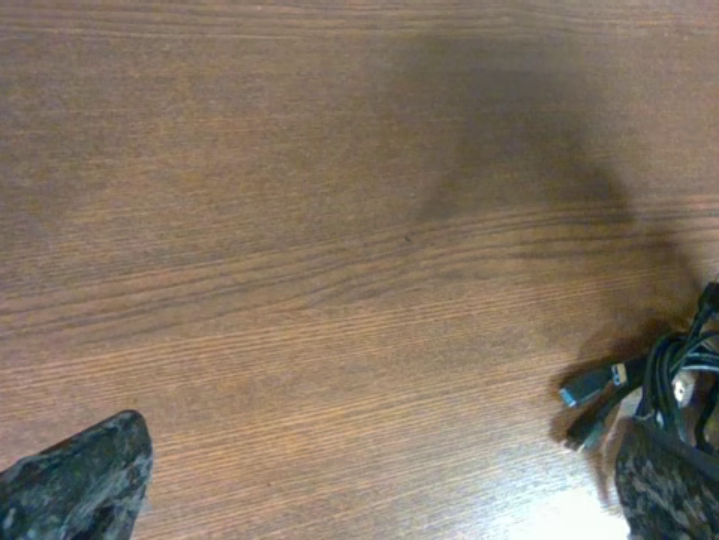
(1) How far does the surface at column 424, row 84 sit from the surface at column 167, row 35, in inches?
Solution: ~6.3 in
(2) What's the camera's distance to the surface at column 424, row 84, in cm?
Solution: The surface at column 424, row 84 sits about 32.1 cm away.
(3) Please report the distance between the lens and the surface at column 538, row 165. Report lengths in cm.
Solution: I'd say 32.5 cm.
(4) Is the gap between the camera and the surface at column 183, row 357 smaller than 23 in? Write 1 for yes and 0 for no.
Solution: 1
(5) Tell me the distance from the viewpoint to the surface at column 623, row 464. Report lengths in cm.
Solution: It's about 9.1 cm away.
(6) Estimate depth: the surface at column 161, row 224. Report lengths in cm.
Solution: Close to 27.1 cm.
